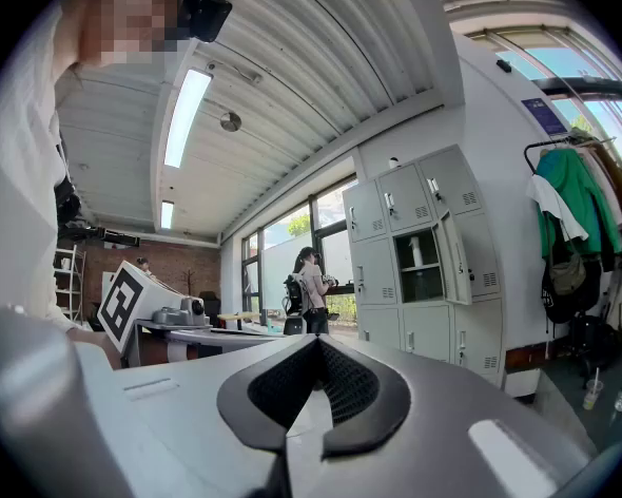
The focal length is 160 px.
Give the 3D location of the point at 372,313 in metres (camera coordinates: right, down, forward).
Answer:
(0.401, 0.425, 0.953)

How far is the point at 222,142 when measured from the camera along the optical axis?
166.3 centimetres

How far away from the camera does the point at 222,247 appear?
4491 millimetres

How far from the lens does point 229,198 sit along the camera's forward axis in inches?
114.49

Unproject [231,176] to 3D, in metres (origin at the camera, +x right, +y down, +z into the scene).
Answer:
(-1.291, -1.164, 2.313)

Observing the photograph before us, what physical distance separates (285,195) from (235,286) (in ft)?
8.510

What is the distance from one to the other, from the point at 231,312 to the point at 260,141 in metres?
3.700

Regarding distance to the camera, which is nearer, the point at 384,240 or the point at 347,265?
the point at 384,240

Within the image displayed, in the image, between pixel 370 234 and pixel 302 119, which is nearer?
pixel 370 234

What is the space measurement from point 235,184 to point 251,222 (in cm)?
101.6

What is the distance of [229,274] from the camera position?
12.749ft

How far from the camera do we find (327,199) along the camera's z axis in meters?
2.447

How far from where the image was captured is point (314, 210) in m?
2.542

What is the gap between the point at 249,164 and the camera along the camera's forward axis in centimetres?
211.6

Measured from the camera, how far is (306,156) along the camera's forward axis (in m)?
2.109

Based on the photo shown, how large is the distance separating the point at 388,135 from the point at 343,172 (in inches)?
30.32

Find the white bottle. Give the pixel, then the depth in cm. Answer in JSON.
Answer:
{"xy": [418, 251], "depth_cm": 90.2}
